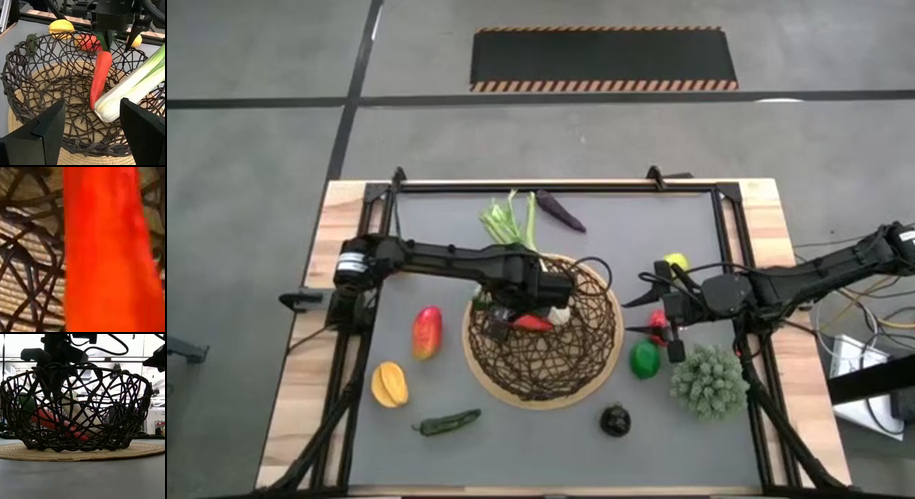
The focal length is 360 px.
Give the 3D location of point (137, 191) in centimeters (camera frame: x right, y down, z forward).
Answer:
(2.1, -2.3, 15.6)

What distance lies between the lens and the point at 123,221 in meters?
0.146

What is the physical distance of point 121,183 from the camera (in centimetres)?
15.0

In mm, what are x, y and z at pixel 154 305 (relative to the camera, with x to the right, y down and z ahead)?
(27, 22, 144)

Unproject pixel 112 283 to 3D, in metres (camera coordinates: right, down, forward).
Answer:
(0.011, 0.013, 0.141)

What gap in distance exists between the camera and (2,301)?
0.188 metres

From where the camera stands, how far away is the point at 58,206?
204 millimetres

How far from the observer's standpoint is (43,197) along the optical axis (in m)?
0.201

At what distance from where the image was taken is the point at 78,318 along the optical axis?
14.4 cm

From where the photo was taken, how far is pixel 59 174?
0.655 feet

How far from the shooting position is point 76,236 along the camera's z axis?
0.489 feet

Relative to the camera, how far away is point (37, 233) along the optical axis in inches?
8.10

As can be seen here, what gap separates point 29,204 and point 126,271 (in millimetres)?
82
